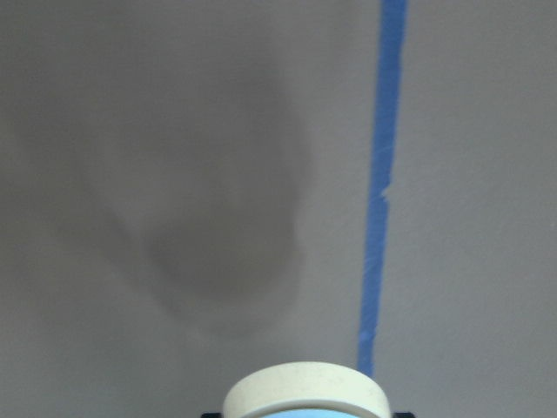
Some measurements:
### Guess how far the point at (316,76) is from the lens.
~16.7 centimeters

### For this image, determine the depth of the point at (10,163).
~17.2 centimeters

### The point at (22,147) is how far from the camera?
~17.0 centimeters

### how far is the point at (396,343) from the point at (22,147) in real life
~21.9 centimeters

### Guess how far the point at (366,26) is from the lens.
~16.0 centimeters

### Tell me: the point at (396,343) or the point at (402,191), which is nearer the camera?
The point at (402,191)

